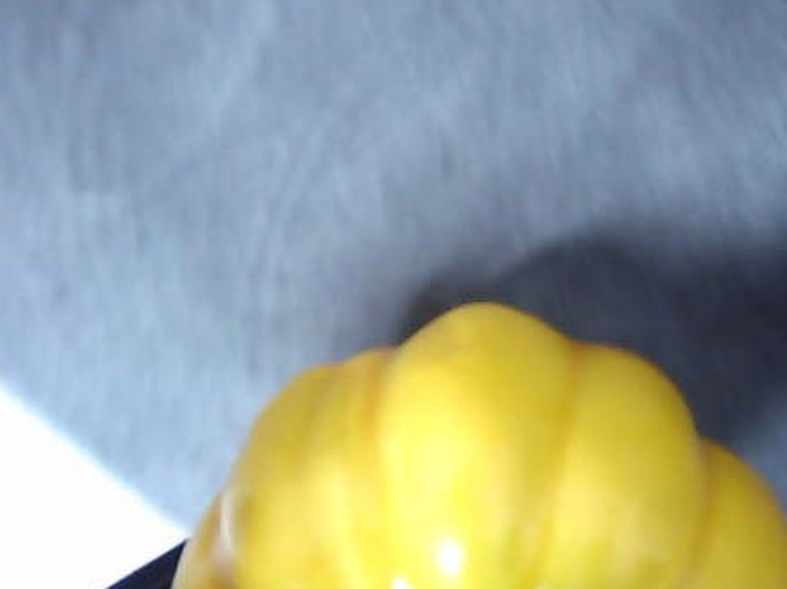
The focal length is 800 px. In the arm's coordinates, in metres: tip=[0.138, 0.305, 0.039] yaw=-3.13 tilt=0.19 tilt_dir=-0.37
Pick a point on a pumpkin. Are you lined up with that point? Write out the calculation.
Pumpkin: pixel (491, 541)
Going straight down, the gripper lands at: (493, 554)
Gap right in the picture ≈ 0.005 m
Gap up in the picture ≈ 0.024 m
Picture right, in the arm's axes = (cos(yaw), sin(yaw)) = (cos(-3.13), sin(-3.13)) = (-1.000, -0.012)
Picture up, in the arm's axes = (-sin(yaw), cos(yaw)) = (0.012, -1.000)
Move = gap right × picture right + gap up × picture up = 0.005 × (-1.000, -0.012) + 0.024 × (0.012, -1.000) = (-0.005, -0.024) m
Goal = tip + move = (0.138, 0.305) + (-0.005, -0.024) = (0.133, 0.281) m
Length of the move = √((-0.005)² + (-0.024)²) = 0.025 m
Lined up (within 0.02 m)? 0.025 ≥ 0.02, so no
